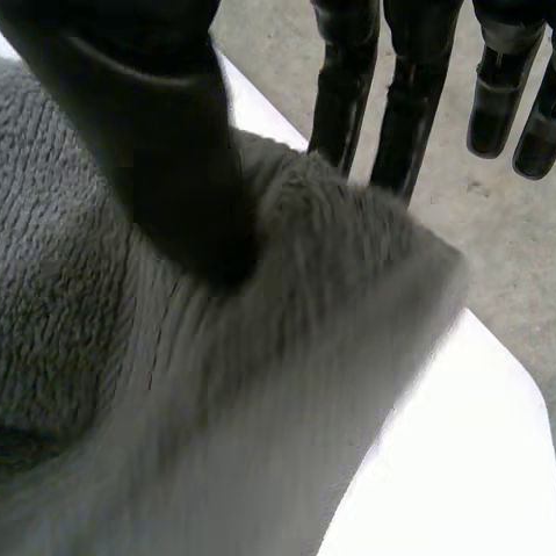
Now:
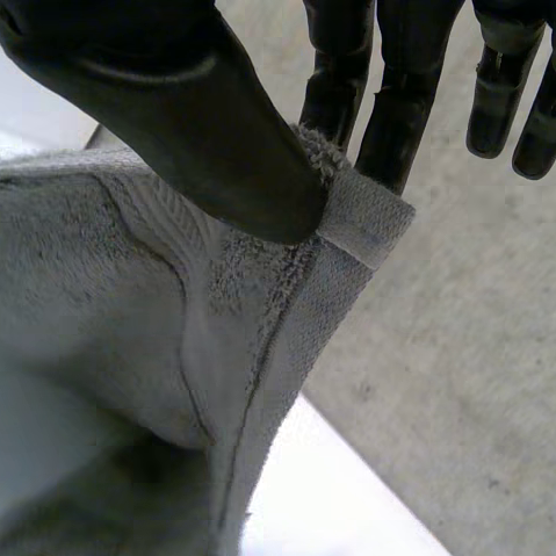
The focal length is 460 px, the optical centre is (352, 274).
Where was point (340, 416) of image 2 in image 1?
[305, 115]
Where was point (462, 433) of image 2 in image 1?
[446, 130]
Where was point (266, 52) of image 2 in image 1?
out of view
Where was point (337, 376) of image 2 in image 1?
[301, 66]
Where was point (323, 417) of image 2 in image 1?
[284, 117]
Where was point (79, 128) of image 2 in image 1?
out of view
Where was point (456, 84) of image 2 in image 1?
out of view
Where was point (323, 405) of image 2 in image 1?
[284, 103]
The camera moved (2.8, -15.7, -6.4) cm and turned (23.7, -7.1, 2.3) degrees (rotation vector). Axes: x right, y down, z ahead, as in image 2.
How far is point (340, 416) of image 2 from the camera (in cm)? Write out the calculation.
Same point in image 1: (305, 115)
Lens distortion: small
With the camera's turn undone = (305, 115) rotated by (-23.7, 7.1, -2.3) degrees = (362, 312)
Disparity in y = 312 - 416 = -104 px
Pixels from centre = 312 - 274 = 38 px
Depth = (focal length * move down - pixels from centre * move ahead) / disparity = (460 * (-15.7) - 38 * (-6.4)) / (-104) = (-7222 - (-243.2)) / (-104) = -6978.8 / (-104) = 67.1 cm
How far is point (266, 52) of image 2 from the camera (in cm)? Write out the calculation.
Same point in image 1: out of view, so can't triangulate
Depth ≈ 79.6 cm
